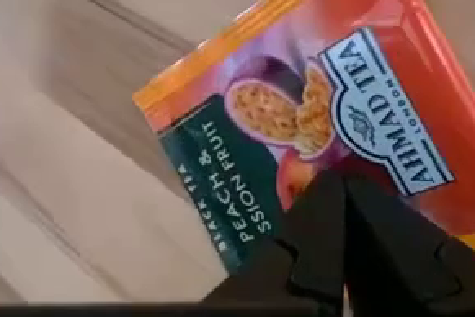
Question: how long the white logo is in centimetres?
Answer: 3.3 centimetres

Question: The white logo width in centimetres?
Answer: 1.6 centimetres

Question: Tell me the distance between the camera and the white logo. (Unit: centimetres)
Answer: 10.3 centimetres

